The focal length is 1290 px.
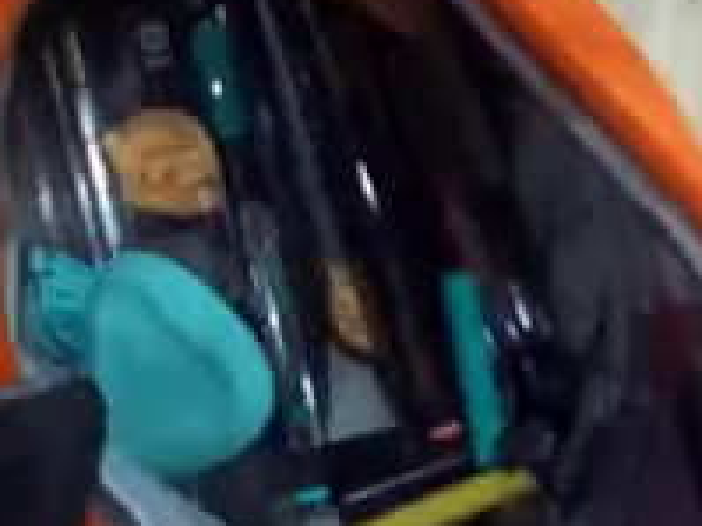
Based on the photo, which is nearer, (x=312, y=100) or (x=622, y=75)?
(x=622, y=75)

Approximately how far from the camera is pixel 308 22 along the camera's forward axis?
9.70 inches

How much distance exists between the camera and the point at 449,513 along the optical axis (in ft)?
0.79

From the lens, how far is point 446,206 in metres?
0.25

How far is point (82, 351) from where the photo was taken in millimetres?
232

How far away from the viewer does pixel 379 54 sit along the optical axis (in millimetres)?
251

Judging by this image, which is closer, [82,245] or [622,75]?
[622,75]

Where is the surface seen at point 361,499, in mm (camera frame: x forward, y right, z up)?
(244, 2, -45)

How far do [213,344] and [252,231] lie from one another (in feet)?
0.09

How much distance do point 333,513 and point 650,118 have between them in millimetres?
98

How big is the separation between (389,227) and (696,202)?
2.78 inches

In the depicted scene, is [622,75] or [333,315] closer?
[622,75]

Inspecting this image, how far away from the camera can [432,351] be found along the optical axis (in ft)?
0.81

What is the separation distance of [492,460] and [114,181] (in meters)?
0.09

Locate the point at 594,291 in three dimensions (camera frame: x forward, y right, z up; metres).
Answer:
(0.230, 0.043, -0.005)

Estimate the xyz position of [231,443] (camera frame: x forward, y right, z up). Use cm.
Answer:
(22.3, -2.1, -3.1)

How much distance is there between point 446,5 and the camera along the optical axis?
245 millimetres

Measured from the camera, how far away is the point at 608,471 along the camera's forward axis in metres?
0.22

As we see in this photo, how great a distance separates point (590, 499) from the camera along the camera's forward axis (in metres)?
0.23

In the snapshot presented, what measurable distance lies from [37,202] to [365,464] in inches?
3.07

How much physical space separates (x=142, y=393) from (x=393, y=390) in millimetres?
50
